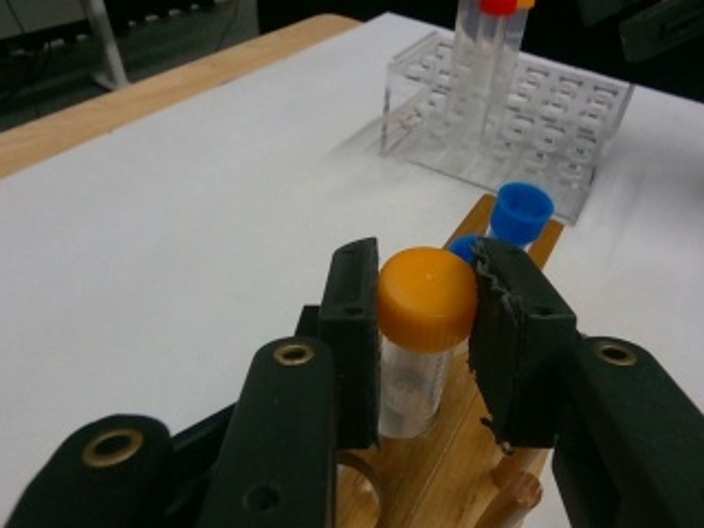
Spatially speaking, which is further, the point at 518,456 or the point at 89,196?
the point at 89,196

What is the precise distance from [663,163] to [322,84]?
1.019ft

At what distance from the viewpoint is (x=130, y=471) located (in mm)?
54

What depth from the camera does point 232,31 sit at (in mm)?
2209

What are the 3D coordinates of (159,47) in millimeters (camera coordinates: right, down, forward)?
(-806, -912, 2050)

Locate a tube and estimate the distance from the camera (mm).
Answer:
(414, 353), 85 mm

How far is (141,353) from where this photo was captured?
0.238 m

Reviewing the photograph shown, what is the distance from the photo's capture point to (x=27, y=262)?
280 mm

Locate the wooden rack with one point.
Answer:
(443,467)

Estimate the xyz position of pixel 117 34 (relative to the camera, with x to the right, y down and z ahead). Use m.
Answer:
(-1.013, -0.998, 2.124)

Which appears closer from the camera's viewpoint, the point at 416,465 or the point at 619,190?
the point at 416,465

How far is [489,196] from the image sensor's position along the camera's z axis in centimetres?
19.6

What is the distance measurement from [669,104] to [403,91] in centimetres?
30.9

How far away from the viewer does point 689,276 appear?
288 millimetres

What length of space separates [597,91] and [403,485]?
1.022 feet

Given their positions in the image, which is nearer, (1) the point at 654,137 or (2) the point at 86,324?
(2) the point at 86,324

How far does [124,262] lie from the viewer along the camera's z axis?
11.11 inches

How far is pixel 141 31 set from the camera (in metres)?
2.169

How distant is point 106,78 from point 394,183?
174.4cm
